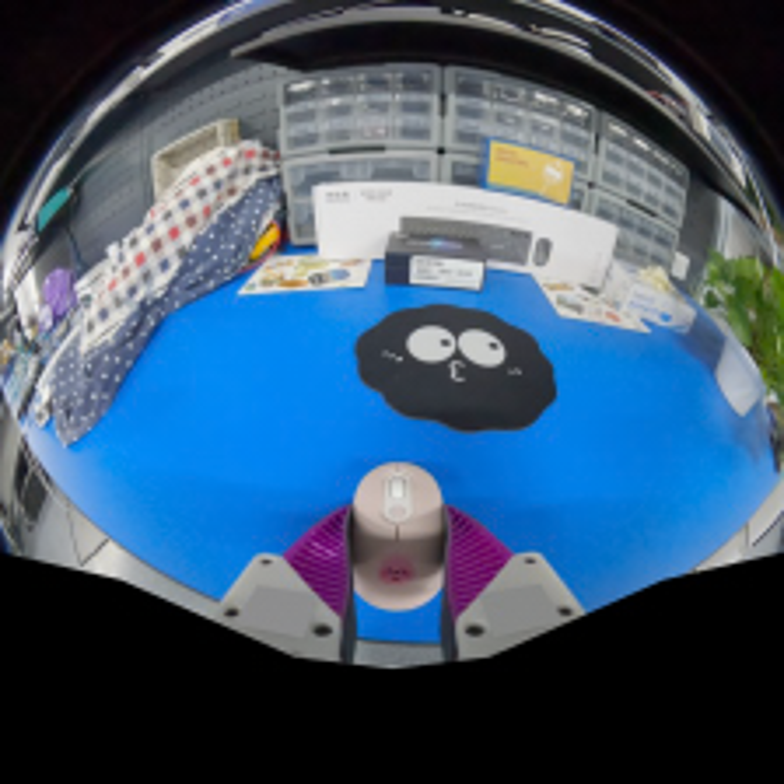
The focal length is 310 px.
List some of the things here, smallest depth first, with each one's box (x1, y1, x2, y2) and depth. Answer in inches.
1. black mouse pad: [357, 304, 556, 430]; 12.0 in
2. yellow box: [486, 140, 574, 203]; 13.7 in
3. small black box: [385, 231, 486, 290]; 15.8 in
4. clear plastic drawer cabinet: [441, 154, 588, 210]; 16.3 in
5. sticker sheet: [536, 280, 651, 332]; 16.7 in
6. clear plastic drawer cabinet: [284, 150, 438, 245]; 17.4 in
7. sticker sheet: [238, 256, 371, 294]; 19.0 in

